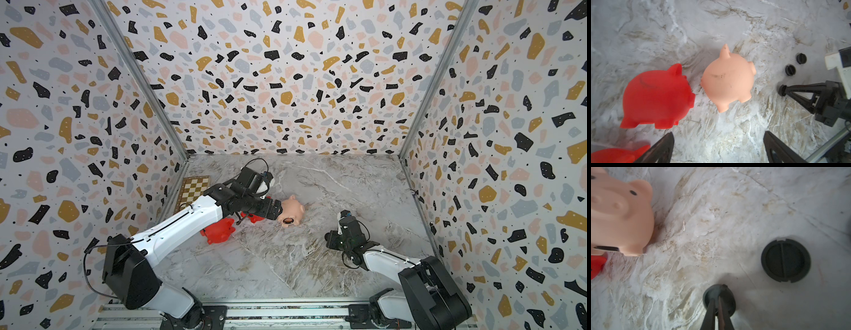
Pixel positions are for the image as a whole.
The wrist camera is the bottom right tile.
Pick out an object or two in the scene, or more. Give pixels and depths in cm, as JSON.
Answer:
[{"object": "small round black plug", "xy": [729, 296], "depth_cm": 9.9}]

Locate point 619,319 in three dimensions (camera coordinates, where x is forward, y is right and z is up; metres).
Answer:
(0.204, -0.228, -0.149)

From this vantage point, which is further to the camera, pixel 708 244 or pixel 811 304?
pixel 708 244

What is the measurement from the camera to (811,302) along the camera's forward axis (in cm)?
8.0

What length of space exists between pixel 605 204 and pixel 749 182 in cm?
16.8

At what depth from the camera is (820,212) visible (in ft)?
0.279

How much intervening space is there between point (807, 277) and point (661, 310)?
195 mm

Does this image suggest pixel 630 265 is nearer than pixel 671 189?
No

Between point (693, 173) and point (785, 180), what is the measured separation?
13.6 cm

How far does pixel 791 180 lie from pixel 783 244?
61 mm

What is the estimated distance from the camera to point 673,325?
137 mm

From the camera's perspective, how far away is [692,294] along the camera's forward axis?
0.424 feet

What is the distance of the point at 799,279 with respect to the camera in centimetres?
8.0

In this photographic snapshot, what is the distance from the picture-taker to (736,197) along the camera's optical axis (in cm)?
11.9

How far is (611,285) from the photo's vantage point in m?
0.242

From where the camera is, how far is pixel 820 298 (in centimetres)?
7.9

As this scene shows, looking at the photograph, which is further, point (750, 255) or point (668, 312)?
point (668, 312)

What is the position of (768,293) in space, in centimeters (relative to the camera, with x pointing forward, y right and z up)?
(9.3, 4.5, -4.0)
